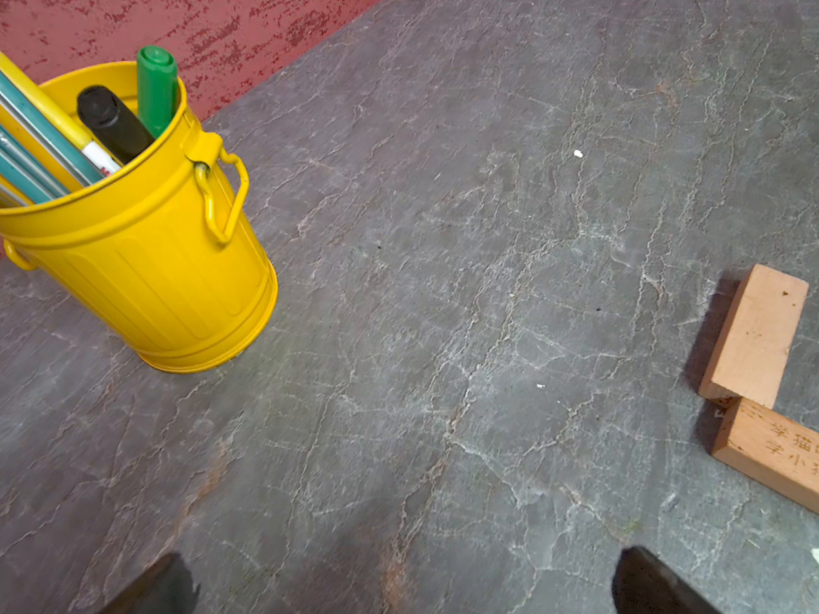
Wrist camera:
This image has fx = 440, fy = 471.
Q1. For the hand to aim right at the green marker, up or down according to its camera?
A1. Up.

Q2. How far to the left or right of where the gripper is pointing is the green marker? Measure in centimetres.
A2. Left: 9.8 cm.

